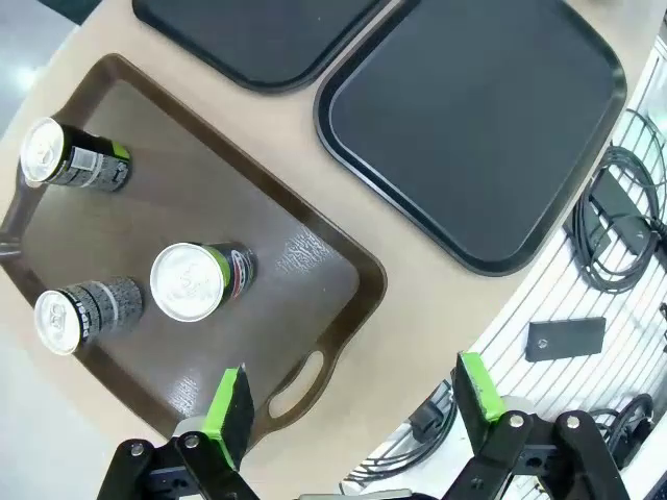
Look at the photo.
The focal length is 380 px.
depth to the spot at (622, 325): 0.512 m
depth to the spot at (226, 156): 0.339 m
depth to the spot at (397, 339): 0.358 m
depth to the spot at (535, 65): 0.335 m
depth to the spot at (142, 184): 0.343 m
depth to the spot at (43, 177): 0.227 m
